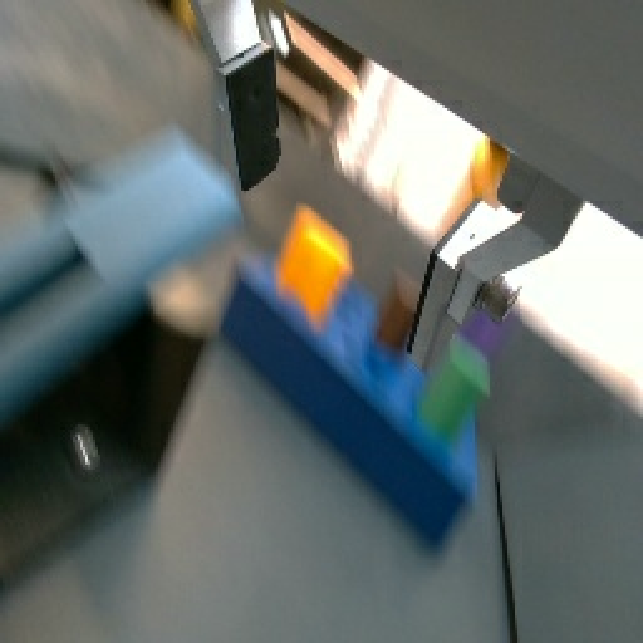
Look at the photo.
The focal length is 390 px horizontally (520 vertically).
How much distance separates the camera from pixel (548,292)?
about 546 millimetres

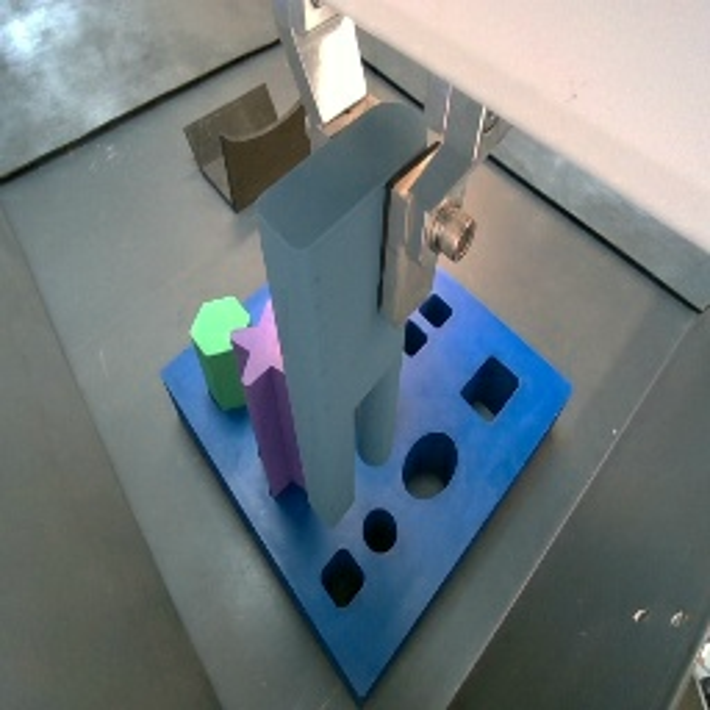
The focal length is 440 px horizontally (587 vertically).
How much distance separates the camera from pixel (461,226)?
about 106 millimetres

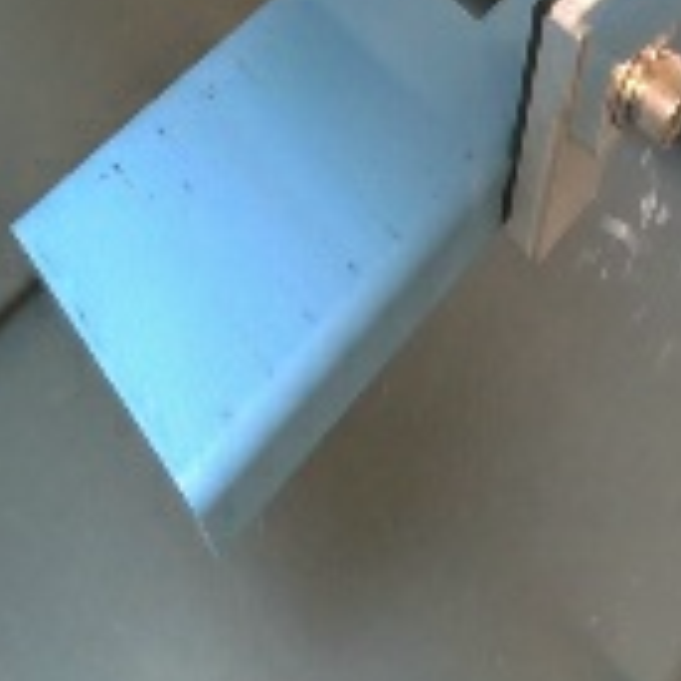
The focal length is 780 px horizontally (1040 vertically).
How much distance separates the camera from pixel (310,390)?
about 120 millimetres

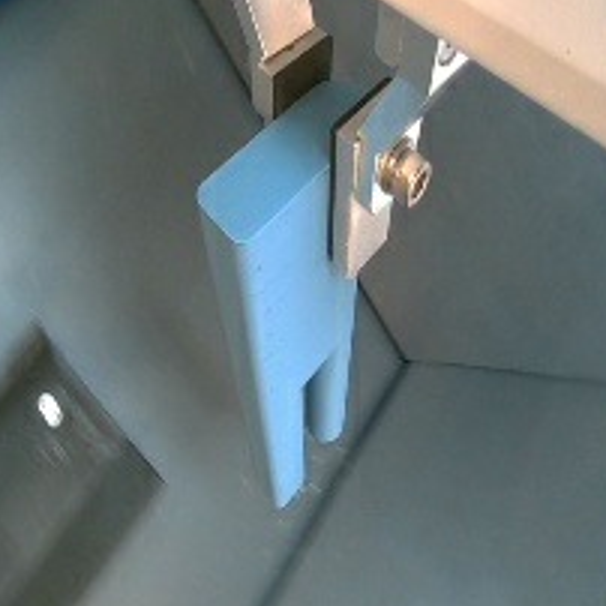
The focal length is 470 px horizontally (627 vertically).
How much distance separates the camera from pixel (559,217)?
about 370 millimetres

